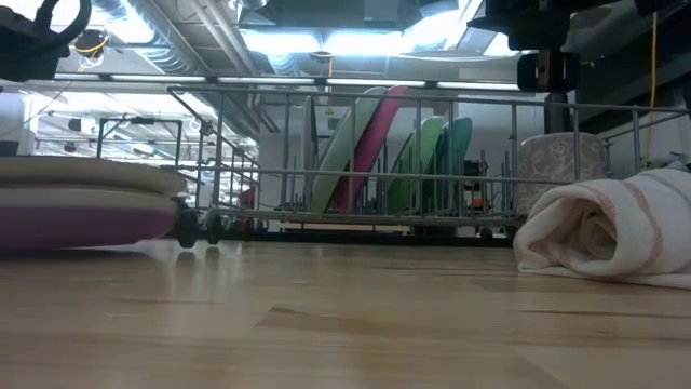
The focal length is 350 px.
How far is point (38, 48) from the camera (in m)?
0.225
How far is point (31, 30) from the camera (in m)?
0.226
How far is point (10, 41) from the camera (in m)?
0.208
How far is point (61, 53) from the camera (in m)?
0.250
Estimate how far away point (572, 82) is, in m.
0.302
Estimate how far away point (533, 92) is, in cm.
33.4
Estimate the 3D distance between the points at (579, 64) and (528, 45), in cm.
4.4
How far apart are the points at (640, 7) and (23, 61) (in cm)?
51.3
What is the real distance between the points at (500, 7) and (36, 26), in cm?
39.3
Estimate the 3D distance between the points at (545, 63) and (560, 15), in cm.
4.9
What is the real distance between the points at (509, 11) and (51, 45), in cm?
38.9
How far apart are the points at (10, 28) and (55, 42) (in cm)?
2.9
